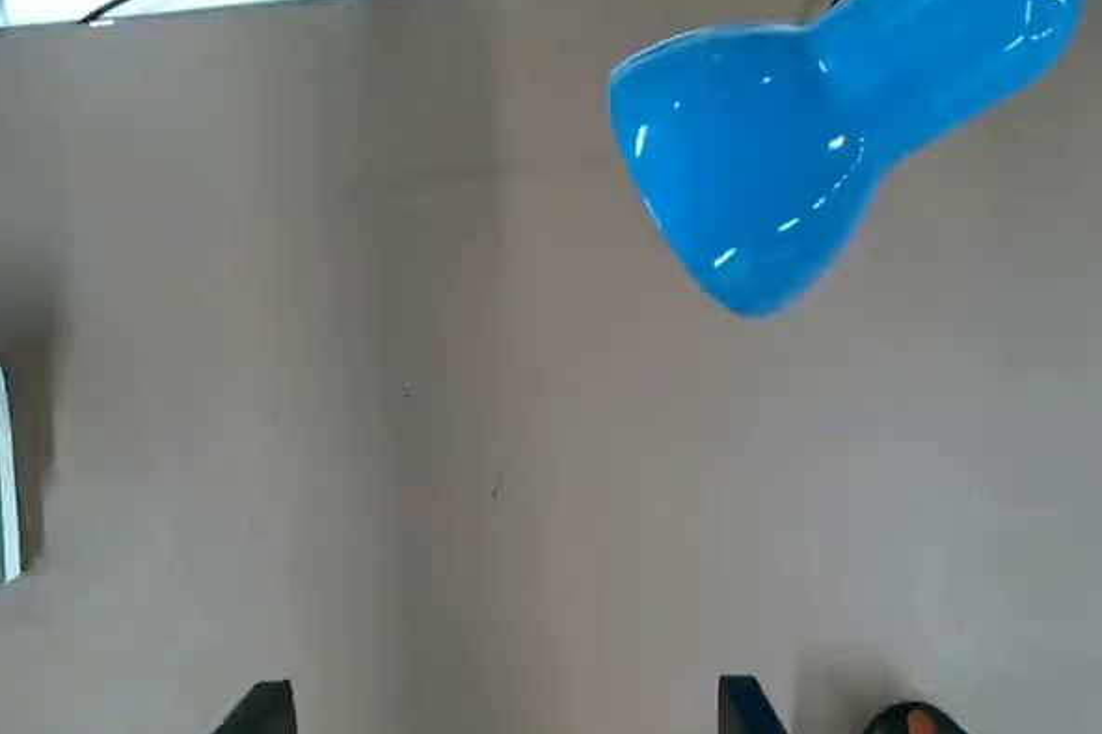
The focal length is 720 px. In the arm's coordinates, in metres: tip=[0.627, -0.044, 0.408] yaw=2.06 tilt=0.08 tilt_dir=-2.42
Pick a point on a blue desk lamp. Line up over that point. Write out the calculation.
Blue desk lamp: at (760, 133)
Spot straight below the gripper: (554, 481)
Offset right in the picture ≈ 0.075 m
Offset up in the picture ≈ 0.147 m
Picture right, in the arm's axes = (cos(yaw), sin(yaw)) = (cos(2.06), sin(2.06)) = (-0.470, 0.883)
Picture up, in the arm's axes = (-sin(yaw), cos(yaw)) = (-0.883, -0.470)
Move = offset right * picture right + offset up * picture up = 0.075 * (-0.470, 0.883) + 0.147 * (-0.883, -0.470) = (-0.165, -0.003) m
Target = tip + move = (0.627, -0.044) + (-0.165, -0.003) = (0.462, -0.047) m
Length of the move = sqrt((-0.165)^2 + (-0.003)^2) = 0.165 m
Lined up already (within 0.02 m)? 0.165 >= 0.02, so no
